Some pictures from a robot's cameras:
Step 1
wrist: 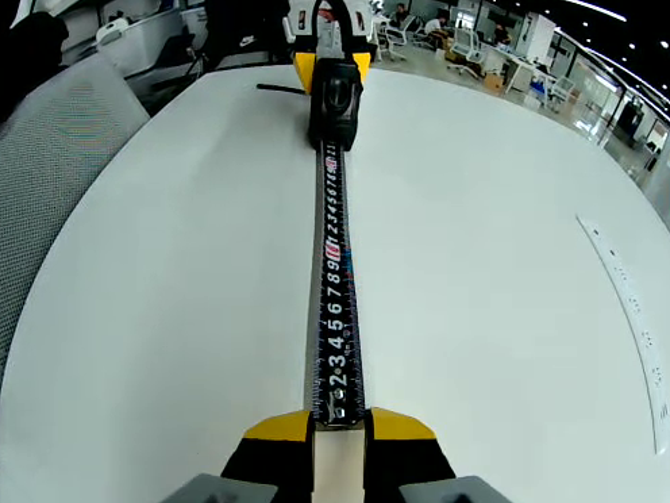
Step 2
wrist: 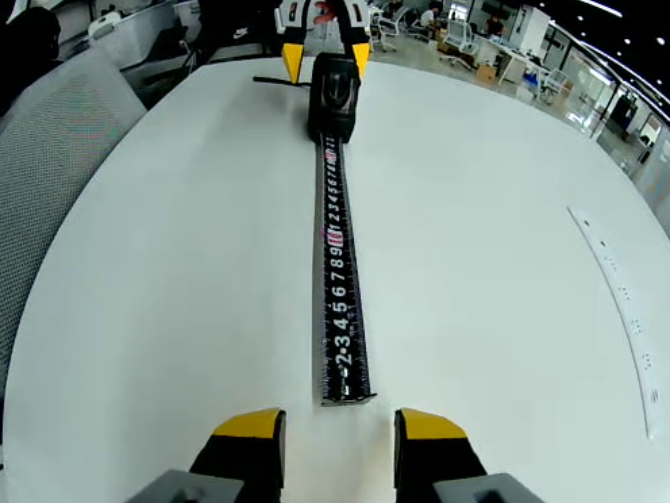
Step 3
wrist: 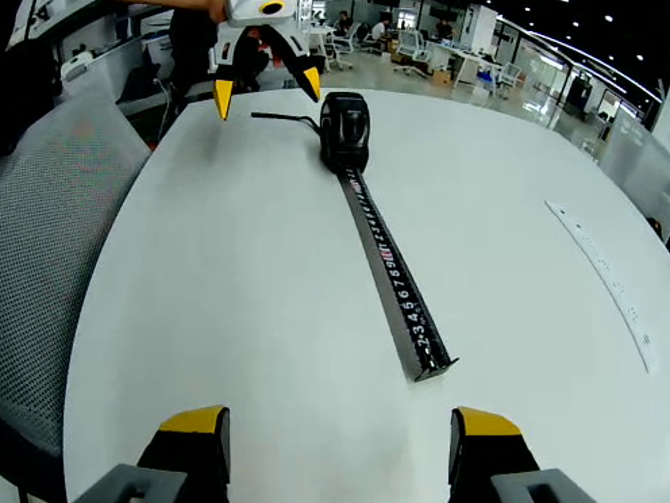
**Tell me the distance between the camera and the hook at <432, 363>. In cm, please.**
15.7 cm

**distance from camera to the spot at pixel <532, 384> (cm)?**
15.2 cm

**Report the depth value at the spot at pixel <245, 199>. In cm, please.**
26.0 cm

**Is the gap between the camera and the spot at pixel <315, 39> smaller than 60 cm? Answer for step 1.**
yes

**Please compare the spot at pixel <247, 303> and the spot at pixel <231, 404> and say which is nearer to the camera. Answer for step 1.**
the spot at pixel <231, 404>

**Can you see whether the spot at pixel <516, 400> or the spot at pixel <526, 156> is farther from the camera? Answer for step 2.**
the spot at pixel <526, 156>

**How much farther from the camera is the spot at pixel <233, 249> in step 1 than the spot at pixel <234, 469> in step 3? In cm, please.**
6.4 cm

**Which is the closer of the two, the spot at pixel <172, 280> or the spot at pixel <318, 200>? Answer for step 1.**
the spot at pixel <172, 280>

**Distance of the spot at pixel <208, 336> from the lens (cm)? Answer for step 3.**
16.9 cm

